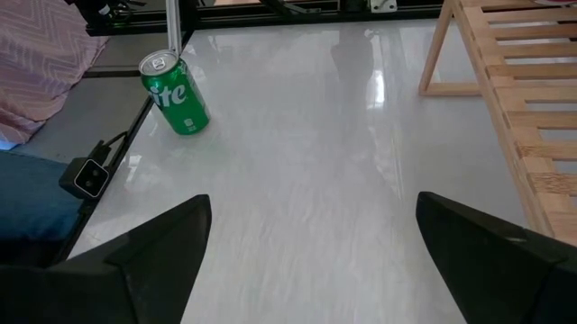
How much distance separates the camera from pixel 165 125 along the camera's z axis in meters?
0.52

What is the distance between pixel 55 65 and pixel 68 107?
0.23 metres

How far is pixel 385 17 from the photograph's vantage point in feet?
2.03

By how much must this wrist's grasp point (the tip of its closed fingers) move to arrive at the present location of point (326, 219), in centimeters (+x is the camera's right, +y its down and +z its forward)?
(4.4, 5.4, 26.3)

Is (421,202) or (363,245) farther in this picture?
(363,245)

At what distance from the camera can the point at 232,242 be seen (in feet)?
1.21

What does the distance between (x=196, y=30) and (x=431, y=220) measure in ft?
2.47

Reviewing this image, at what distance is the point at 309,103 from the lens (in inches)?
19.82

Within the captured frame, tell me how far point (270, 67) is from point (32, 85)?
164.0 cm

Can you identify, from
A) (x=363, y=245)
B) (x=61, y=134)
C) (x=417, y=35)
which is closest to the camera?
(x=363, y=245)

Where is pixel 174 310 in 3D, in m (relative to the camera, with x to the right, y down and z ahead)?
(-0.030, 0.041, 0.081)

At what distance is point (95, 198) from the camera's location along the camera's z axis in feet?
1.35

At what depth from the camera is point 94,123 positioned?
1.57 m

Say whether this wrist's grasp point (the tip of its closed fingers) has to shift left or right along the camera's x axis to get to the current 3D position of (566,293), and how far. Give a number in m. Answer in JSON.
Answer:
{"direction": "right", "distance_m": 0.044}

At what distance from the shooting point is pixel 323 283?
1.068 feet

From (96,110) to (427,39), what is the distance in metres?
1.71

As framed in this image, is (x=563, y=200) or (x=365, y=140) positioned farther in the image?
(x=365, y=140)

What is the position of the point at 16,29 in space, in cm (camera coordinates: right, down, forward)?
(-131.1, -65.4, 143.1)

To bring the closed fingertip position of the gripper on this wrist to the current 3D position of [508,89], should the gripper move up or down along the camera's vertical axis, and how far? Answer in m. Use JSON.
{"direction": "up", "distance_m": 0.076}

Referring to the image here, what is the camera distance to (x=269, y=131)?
47.5 centimetres

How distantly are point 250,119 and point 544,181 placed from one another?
1.301 ft

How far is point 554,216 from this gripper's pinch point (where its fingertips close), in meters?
0.16

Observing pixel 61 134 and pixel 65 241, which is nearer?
pixel 65 241

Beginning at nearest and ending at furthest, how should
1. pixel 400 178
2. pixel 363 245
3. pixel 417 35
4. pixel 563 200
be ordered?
pixel 563 200
pixel 363 245
pixel 400 178
pixel 417 35

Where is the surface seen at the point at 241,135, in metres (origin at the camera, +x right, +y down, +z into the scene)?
(-0.069, -0.044, 0.480)

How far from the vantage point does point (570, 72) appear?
0.23 metres

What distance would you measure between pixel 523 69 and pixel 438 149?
0.18 meters
